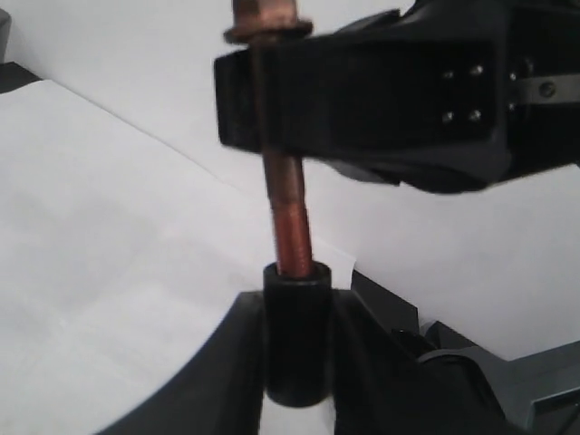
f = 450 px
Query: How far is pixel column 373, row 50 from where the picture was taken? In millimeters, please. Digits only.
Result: 101
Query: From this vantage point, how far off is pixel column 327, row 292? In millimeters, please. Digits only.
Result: 106
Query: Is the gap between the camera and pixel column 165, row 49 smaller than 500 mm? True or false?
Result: False
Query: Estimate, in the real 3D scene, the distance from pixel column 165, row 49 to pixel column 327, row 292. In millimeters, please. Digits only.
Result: 619
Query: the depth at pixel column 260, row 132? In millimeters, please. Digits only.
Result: 102
